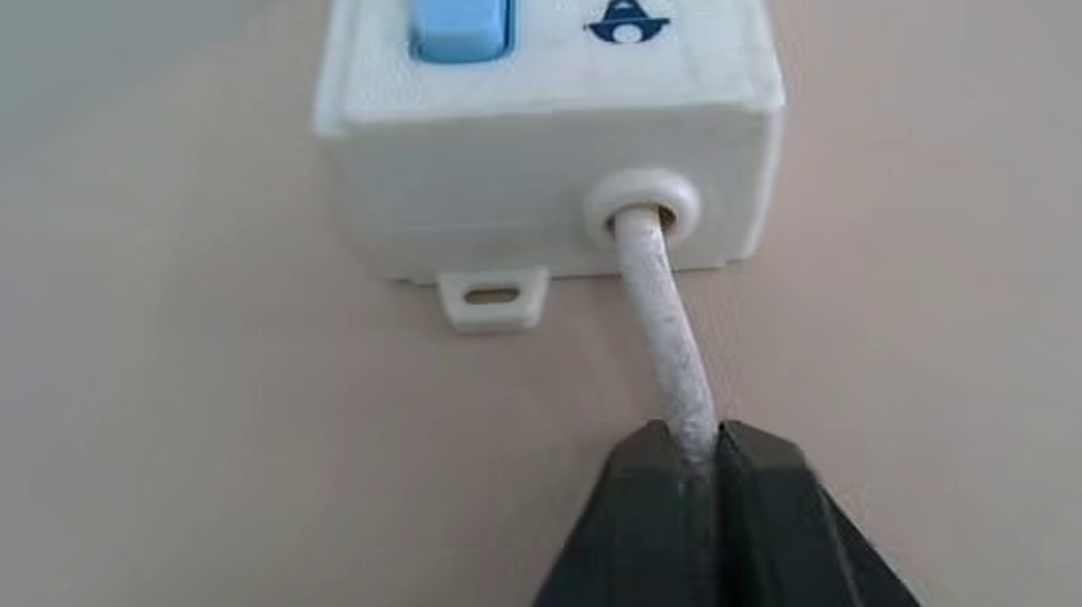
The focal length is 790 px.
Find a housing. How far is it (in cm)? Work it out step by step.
Pixel: (546, 93)
Edge pixels: (315, 121), (782, 121)
Apparent size = 782 - 315 = 467 px
True size ≈ 5.8 cm
Depth = focal length * true size / apparent size = 790 * 5.8 / 467 = 9.8 cm
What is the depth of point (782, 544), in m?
0.07
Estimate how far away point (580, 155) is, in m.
0.10
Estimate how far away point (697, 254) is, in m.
0.11
